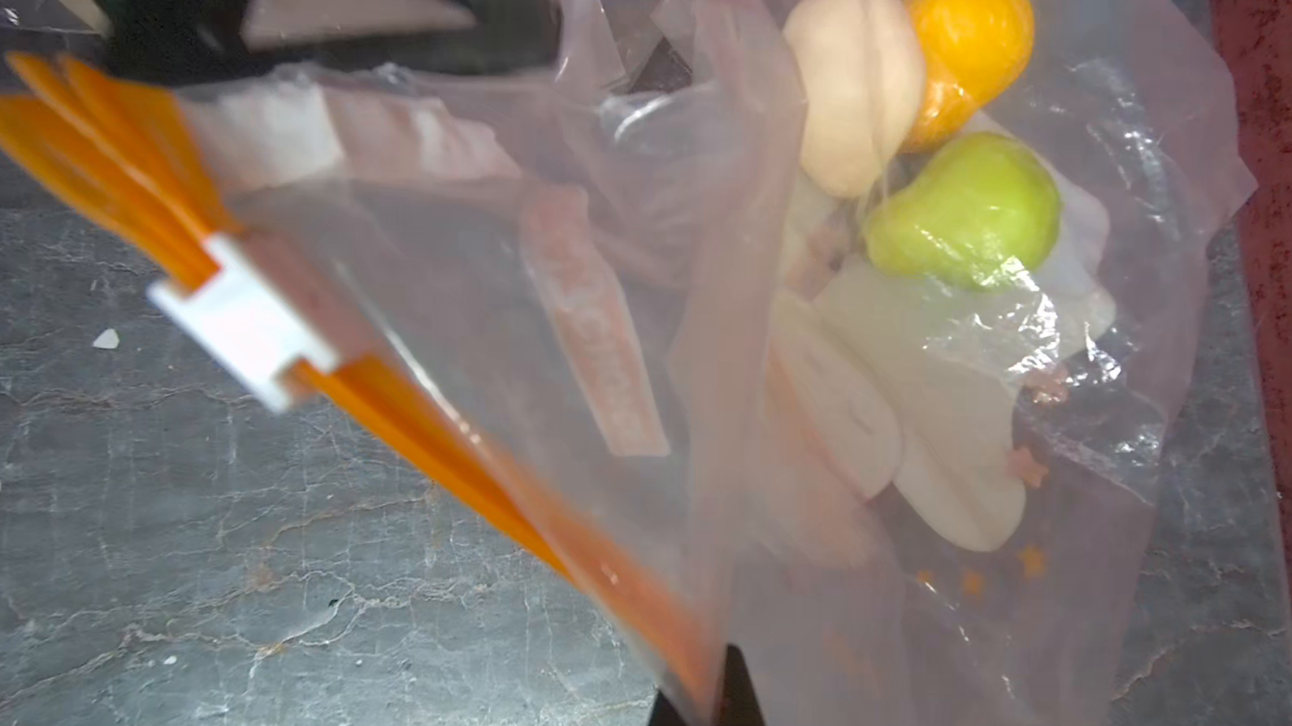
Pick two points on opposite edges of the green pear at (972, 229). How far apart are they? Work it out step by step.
Real span: about 6.7 cm
Edges: (920, 173), (1018, 279)
Apparent span = sqrt((1018 - 920)^2 + (279 - 173)^2) = 144 px
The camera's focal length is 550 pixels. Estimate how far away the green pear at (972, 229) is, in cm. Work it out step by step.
Distance = focal length * real span / apparent span = 550 * 6.7 / 144 = 25.6 cm
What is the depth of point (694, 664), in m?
0.087
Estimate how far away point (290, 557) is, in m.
0.230
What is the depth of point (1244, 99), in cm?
42.9
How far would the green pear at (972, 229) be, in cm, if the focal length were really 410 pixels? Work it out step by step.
Distance = focal length * real span / apparent span = 410 * 6.7 / 144 = 19.1 cm
